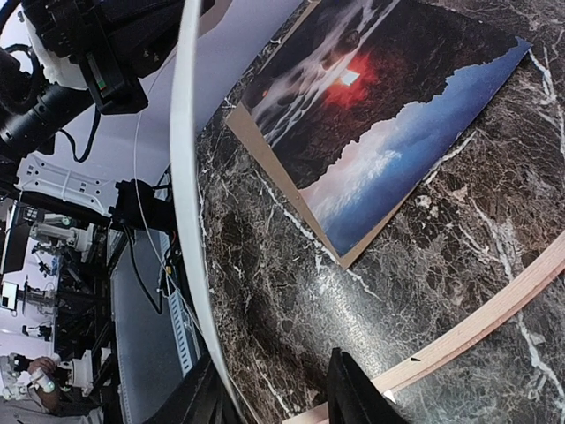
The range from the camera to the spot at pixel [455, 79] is 24.8 cm.
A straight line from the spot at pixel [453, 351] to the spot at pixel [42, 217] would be 115.6 cm long.
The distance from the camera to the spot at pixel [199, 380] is 7.3 cm.
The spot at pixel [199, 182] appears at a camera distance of 59.2 cm.
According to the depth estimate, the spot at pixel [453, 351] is 18.2 cm from the camera.
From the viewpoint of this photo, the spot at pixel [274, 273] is 36.9 cm away.
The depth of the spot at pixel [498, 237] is 19.5 cm.
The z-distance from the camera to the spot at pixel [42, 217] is 84.6 cm.
